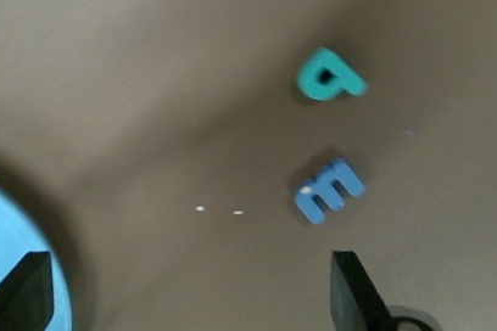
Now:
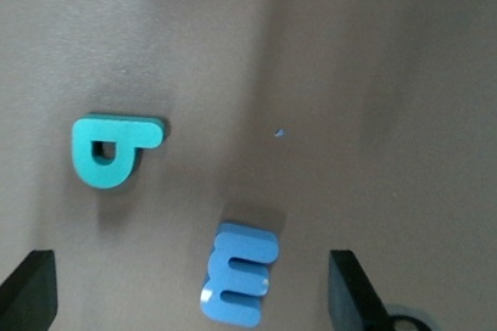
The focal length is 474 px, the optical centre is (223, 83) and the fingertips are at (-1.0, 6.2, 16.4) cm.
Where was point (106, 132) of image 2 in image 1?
[335, 68]
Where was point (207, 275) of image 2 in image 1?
[315, 179]
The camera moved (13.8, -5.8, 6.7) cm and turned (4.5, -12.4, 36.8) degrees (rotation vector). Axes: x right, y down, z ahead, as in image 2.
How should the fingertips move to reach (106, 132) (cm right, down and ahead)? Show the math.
In image 1: (335, 68)
Lens distortion: small
Without the rotation = (335, 68) rotated by (-4.5, 12.4, -36.8) degrees = (420, 1)
Parallax in x = 420 − 106 = 314 px
Pixels from centre = 420 − 223 = 197 px
Depth = (focal length × move right − pixels from centre × move ahead) / parallax = (474 × 13.8 − 197 × 6.7) / 314 = (6541.2 − 1319.9) / 314 = 5221.3 / 314 = 16.6 cm
Right of the camera = (x − centre x) × depth / focal length = (106 − 223) × 16.6 / 474 = -4.1 cm
Down from the camera = (y − centre y) × depth / focal length = (132 − 83) × 16.6 / 474 = 1.7 cm
From the fingertips = (right, down, depth) − fingertips = (-4.1, 1.7, 16.6) − (-1.0, 6.2, 16.4) = (-3.1, -4.5, 0.2) cm
Would closing now pinch that exact spot? no
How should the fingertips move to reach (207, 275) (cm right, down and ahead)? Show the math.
In image 1: (315, 179)
Lens distortion: small
Without the rotation = (315, 179) rotated by (-4.5, 12.4, -36.8) degrees = (480, 109)
Parallax in x = 480 − 207 = 273 px
Pixels from centre = 480 − 223 = 257 px
Depth = (focal length × move right − pixels from centre × move ahead) / parallax = (474 × 13.8 − 257 × 6.7) / 273 = (6541.2 − 1721.9) / 273 = 4819.3 / 273 = 17.7 cm
Right of the camera = (x − centre x) × depth / focal length = (207 − 223) × 17.7 / 474 = -0.6 cm
Down from the camera = (y − centre y) × depth / focal length = (275 − 83) × 17.7 / 474 = 7.2 cm
From the fingertips = (right, down, depth) − fingertips = (-0.6, 7.2, 17.7) − (-1.0, 6.2, 16.4) = (0.4, 1.0, 1.3) cm
Would closing now pinch that exact spot? maybe
